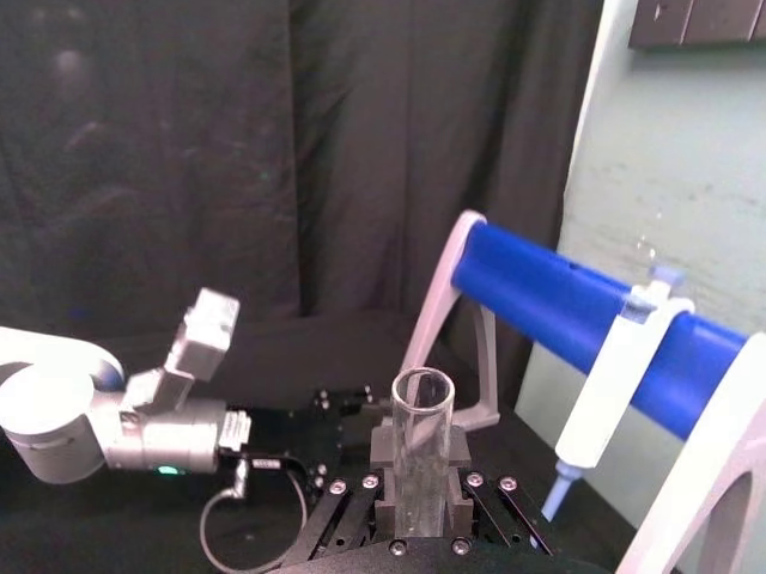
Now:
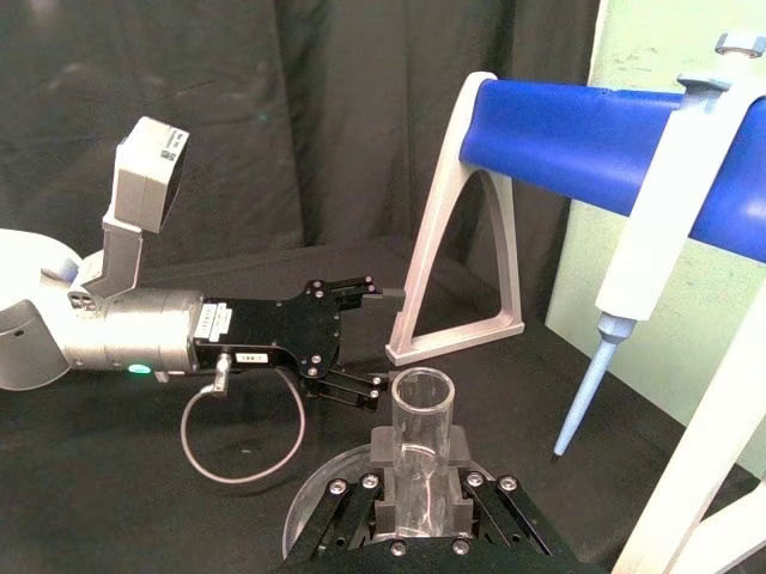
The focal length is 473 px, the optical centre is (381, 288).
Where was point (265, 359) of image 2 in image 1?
[277, 465]
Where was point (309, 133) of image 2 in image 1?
[313, 217]
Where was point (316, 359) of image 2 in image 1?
[322, 469]
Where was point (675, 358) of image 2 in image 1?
[636, 440]
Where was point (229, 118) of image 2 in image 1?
[242, 203]
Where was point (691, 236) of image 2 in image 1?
[631, 402]
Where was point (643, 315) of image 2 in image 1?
[592, 463]
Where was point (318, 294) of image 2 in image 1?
[325, 405]
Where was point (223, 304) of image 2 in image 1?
[243, 412]
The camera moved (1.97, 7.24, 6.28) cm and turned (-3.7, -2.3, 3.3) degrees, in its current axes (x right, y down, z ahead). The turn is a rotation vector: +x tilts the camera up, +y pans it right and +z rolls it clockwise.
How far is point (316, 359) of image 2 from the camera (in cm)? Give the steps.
In image 1: (322, 469)
Lens distortion: small
Corrected for the turn = (322, 469) rotated by (3.7, 2.3, -3.3) degrees = (352, 437)
Shift in y = 437 - 359 = 78 px
Pixels from centre = 437 - 288 = 149 px
Depth = (focal length × move down - pixels from centre × move ahead) / shift = (473 × 7.24 - 149 × 6.28) / 78 = (3424.52 - 935.72) / 78 = 2488.8 / 78 = 31.9 cm
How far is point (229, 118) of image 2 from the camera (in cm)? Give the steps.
In image 1: (242, 203)
Lens distortion: small
Corrected for the turn = (242, 203) rotated by (3.7, 2.3, -3.3) degrees = (255, 180)
Shift in y = 180 - 118 = 62 px
Pixels from centre = 180 - 288 = -108 px
Depth = (focal length × move down - pixels from centre × move ahead) / shift = (473 × 7.24 - (-108) × 6.28) / 62 = (3424.52 - (-678.24)) / 62 = 4102.76 / 62 = 66.2 cm
